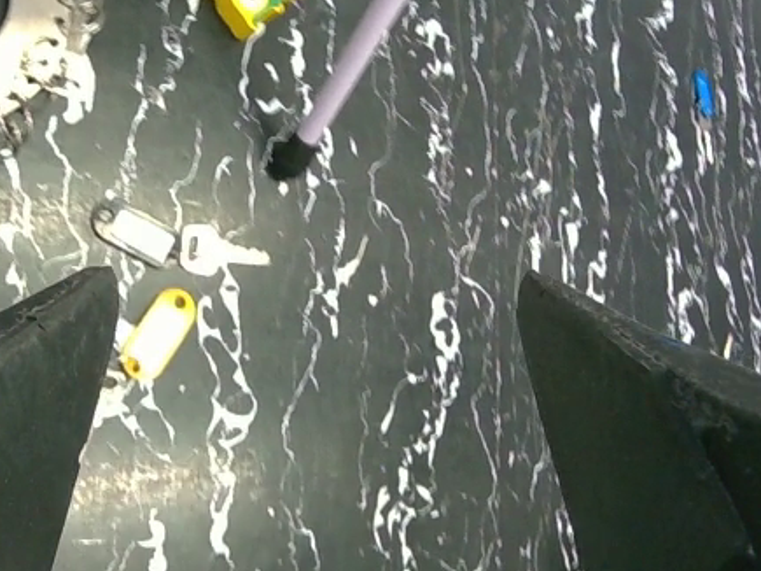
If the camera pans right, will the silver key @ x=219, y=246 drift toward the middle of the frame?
no

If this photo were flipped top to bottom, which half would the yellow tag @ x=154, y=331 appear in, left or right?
left

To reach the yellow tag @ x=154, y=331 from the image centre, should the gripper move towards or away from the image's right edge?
away from

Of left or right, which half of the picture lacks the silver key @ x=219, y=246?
right

